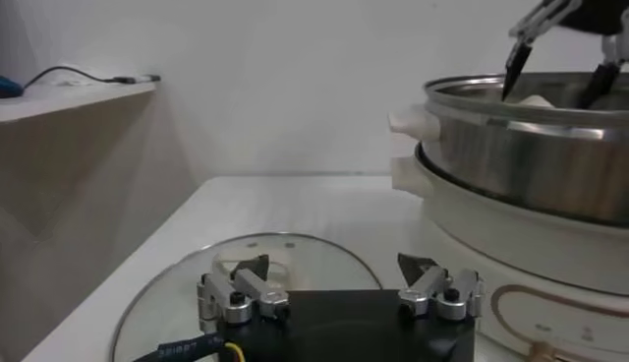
Q1. For this photo, is pixel [139, 149] or pixel [146, 253] closer to the camera?
A1. pixel [146, 253]

Q2. For this photo, is pixel [321, 262] or pixel [141, 72] closer to the camera?
A2. pixel [321, 262]

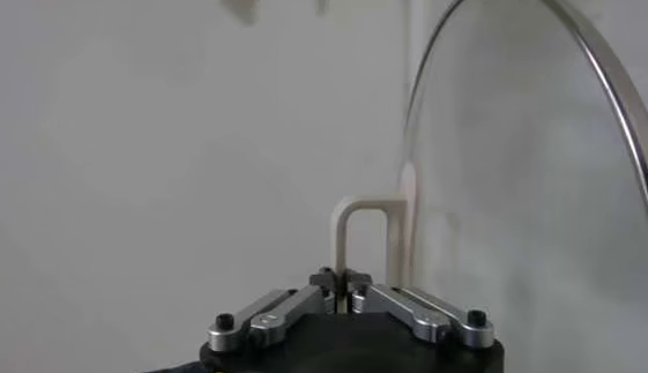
Q3. For this photo, is pixel [513, 155] or pixel [211, 291] closer to the camera?
A3. pixel [513, 155]

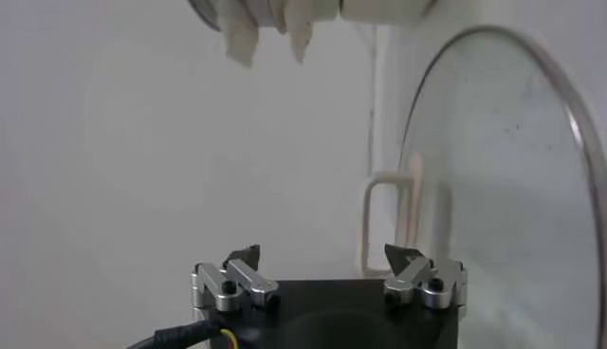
Q4. For this photo, is pixel [521, 176] or pixel [2, 145] closer to the camera?
A4. pixel [521, 176]

